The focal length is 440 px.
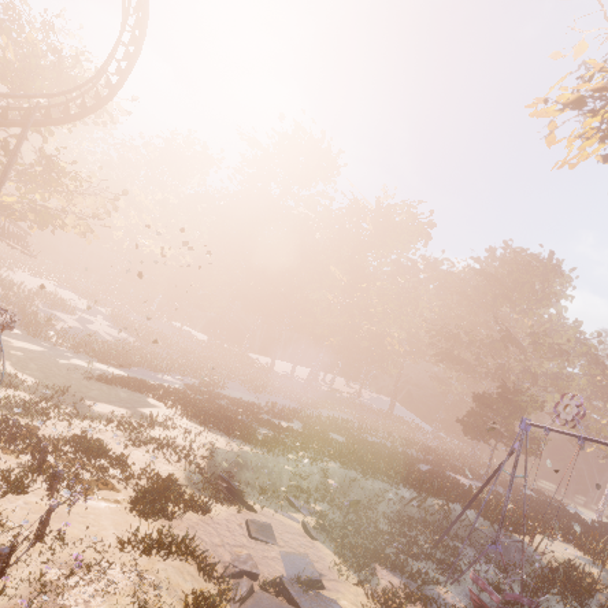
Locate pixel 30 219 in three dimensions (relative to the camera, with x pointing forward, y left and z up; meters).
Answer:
(31.04, 19.94, 6.16)

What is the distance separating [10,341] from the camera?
28.3 m

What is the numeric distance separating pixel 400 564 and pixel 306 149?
65283mm

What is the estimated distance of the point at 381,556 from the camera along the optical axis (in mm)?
15457

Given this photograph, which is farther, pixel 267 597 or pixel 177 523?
pixel 177 523

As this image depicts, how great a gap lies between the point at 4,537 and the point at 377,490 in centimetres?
1791

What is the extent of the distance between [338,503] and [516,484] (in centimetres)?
3609

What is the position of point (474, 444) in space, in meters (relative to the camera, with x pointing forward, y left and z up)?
(55.38, -21.00, -17.34)

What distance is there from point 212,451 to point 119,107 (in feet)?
91.9

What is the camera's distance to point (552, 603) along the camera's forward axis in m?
16.9

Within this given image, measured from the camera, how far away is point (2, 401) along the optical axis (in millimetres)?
16254

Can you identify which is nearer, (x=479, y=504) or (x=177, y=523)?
(x=177, y=523)

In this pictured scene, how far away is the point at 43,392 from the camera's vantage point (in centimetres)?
1974

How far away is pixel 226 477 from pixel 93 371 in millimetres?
14267

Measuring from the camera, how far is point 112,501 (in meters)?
11.7

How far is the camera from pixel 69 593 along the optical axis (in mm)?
7540

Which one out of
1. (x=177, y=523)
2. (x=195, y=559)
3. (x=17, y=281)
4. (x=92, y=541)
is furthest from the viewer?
(x=17, y=281)

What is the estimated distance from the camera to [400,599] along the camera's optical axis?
502 inches

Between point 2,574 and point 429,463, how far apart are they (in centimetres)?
3558

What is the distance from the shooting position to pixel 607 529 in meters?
35.4

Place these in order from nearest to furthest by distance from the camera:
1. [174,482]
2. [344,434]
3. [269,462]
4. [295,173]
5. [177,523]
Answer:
[177,523]
[174,482]
[269,462]
[344,434]
[295,173]

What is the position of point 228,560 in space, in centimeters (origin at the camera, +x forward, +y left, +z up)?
(1150, 202, -674)

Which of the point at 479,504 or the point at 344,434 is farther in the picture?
the point at 344,434
